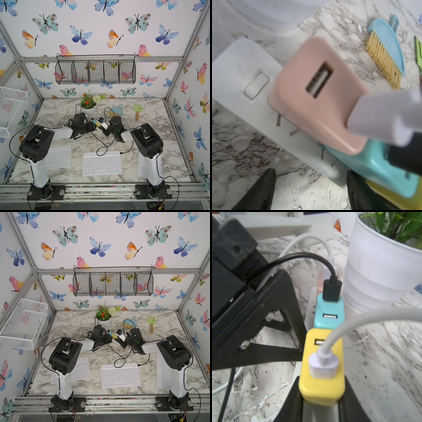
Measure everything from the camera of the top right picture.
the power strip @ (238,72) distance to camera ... 3 inches.
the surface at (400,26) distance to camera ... 11 inches.
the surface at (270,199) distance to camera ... 3 inches.
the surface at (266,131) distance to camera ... 4 inches.
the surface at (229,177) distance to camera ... 3 inches.
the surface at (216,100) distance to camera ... 3 inches.
